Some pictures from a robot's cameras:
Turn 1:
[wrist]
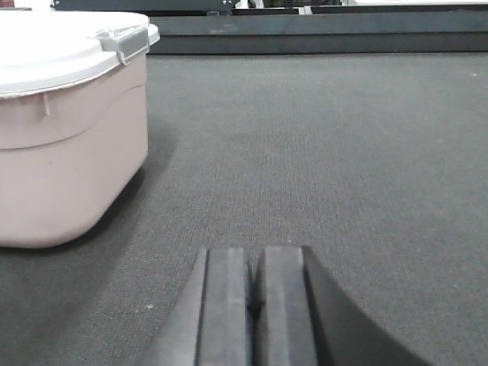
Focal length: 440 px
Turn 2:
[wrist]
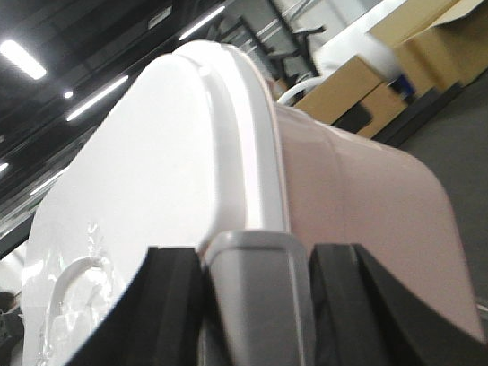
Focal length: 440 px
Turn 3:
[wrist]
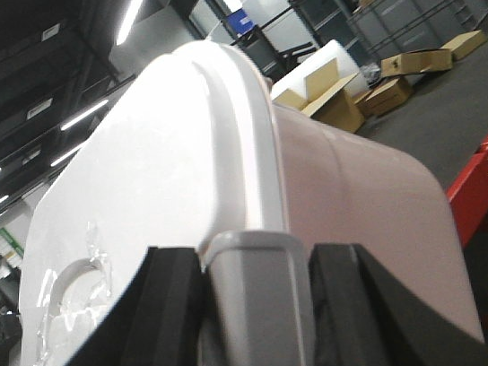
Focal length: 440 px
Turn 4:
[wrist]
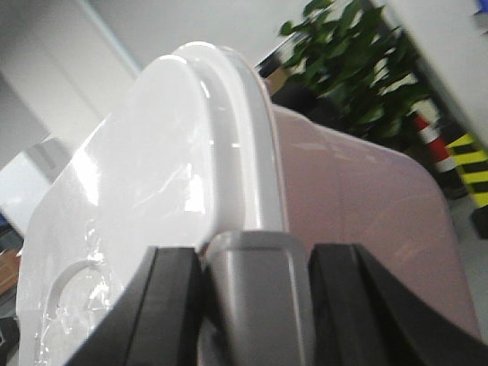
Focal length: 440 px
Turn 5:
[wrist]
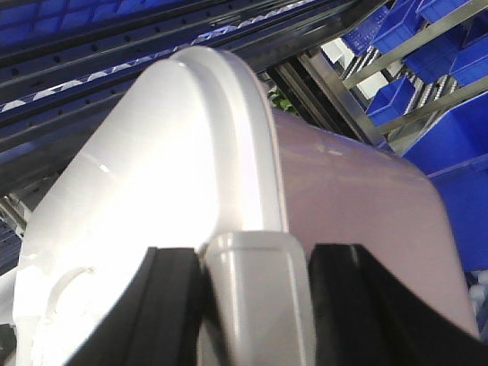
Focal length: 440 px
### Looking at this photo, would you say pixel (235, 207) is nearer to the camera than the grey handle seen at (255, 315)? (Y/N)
N.

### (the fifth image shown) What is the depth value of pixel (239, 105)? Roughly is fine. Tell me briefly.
It's 13 cm away.

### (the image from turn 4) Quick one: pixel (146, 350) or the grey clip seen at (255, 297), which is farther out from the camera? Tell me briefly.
The grey clip seen at (255, 297) is the more distant one.

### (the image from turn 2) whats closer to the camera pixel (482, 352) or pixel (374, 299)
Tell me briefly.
Pixel (482, 352) is closer to the camera.

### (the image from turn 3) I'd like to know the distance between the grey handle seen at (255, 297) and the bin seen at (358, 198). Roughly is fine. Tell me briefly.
My estimate is 13 cm.

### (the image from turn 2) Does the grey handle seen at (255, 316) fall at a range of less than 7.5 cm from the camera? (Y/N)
N.

